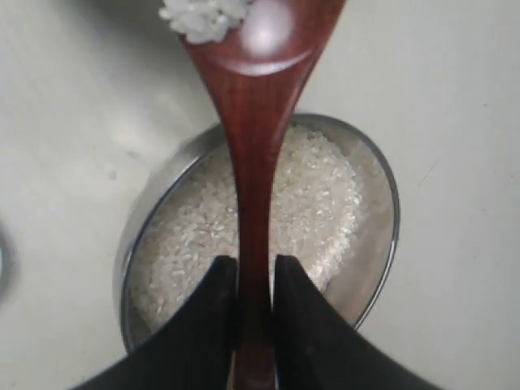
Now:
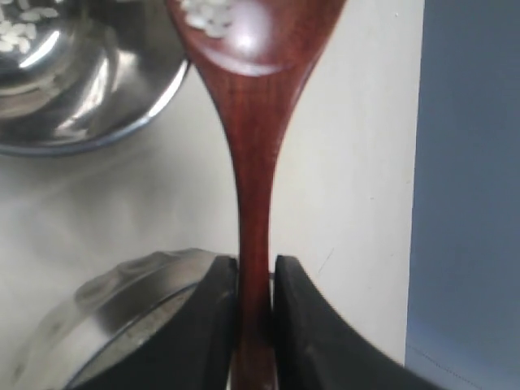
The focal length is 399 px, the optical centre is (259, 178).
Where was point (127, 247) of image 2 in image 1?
hidden
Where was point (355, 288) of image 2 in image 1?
[466, 206]
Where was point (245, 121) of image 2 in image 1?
moved
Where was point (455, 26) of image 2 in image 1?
out of view
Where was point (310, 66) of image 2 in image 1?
moved
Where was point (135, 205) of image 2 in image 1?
hidden
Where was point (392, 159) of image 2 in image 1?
[509, 60]
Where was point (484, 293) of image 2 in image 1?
out of view
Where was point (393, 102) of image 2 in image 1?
out of view
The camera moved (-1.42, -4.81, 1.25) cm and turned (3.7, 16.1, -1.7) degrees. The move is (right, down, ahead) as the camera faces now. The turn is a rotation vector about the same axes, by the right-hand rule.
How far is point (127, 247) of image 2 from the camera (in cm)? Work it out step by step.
Same point in image 1: hidden, so can't triangulate
Depth ~ 18.9 cm
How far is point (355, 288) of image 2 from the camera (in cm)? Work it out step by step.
Same point in image 1: (466, 206)
Lens distortion: small
Corrected for the turn = (466, 206) rotated by (-3.7, -16.1, 1.7) degrees = (339, 232)
Shift in y = 232 - 288 = -56 px
Pixels from centre = 232 - 178 = 54 px
Depth = (focal length * move down - pixels from centre * move ahead) / shift = (399 * (-4.81) - 54 * 1.25) / (-56) = (-1919.19 - 67.5) / (-56) = -1986.69 / (-56) = 35.5 cm
